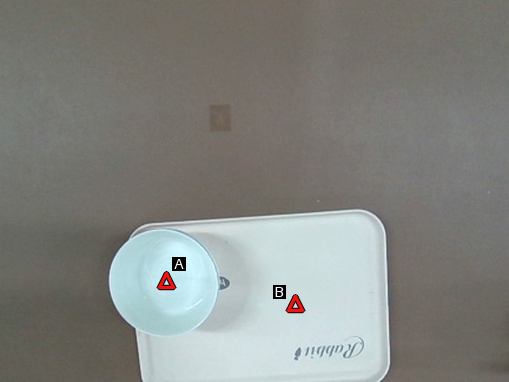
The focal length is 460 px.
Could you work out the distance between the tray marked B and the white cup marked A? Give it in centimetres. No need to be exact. 16 centimeters
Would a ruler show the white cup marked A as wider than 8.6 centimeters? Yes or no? yes
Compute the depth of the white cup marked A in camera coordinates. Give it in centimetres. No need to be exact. 54 centimeters
